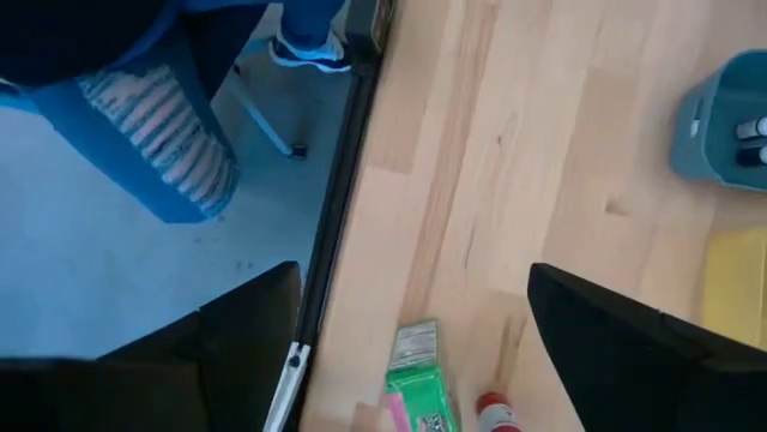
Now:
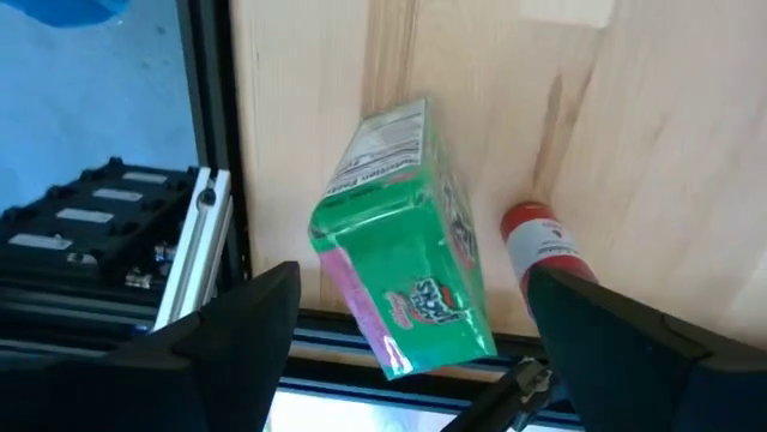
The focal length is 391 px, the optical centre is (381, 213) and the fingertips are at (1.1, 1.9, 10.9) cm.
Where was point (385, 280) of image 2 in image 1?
[417, 410]
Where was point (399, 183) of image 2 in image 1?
[426, 366]
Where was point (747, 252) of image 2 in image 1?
out of view
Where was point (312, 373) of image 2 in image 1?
out of view
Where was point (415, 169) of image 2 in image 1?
[433, 361]
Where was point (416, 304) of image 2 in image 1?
[430, 427]
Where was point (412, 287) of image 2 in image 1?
[429, 416]
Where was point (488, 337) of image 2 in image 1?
out of view
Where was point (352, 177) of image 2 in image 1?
[403, 360]
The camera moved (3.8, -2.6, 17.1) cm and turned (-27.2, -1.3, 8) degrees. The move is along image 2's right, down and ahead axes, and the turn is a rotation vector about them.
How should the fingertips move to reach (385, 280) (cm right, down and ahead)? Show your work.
Same point in image 1: (417, 410)
Lens distortion: small
Without the rotation = (417, 410) rotated by (27.2, 1.3, -8) degrees = (434, 204)
Disparity in y = 204 - 280 = -76 px
Pixels from centre = 204 - 213 = -9 px
Depth = (focal length * move down - pixels from centre * move ahead) / disparity = (391 * (-2.6) - (-9) * 17.1) / (-76) = (-1016.6 - (-153.9)) / (-76) = -862.7 / (-76) = 11.4 cm
Right of the camera = (x - centre x) * depth / focal length = (385 - 381) * 11.4 / 391 = 0.1 cm
Down from the camera = (y - centre y) * depth / focal length = (280 - 213) * 11.4 / 391 = 2.0 cm
From the fingertips = (right, down, depth) - fingertips = (0.1, 2.0, 11.4) - (1.1, 1.9, 10.9) = (-1.0, 0.1, 0.5) cm
Between the fingers? yes
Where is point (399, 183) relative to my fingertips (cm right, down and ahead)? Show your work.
Same point in image 1: (426, 366)
Lens distortion: small
Without the rotation = (426, 366) rotated by (27.2, 1.3, -8) degrees = (439, 166)
Disparity in x = 439 - 399 = 40 px
Pixels from centre = 439 - 381 = 58 px
Depth = (focal length * move right - pixels from centre * move ahead) / disparity = (391 * 3.8 - 58 * 17.1) / 40 = (1485.8 - 991.8) / 40 = 494 / 40 = 12.3 cm
Right of the camera = (x - centre x) * depth / focal length = (399 - 381) * 12.3 / 391 = 0.6 cm
Down from the camera = (y - centre y) * depth / focal length = (183 - 213) * 12.3 / 391 = -0.9 cm
From the fingertips = (right, down, depth) - fingertips = (0.6, -0.9, 12.3) - (1.1, 1.9, 10.9) = (-0.5, -2.8, 1.4) cm
Between the fingers? no
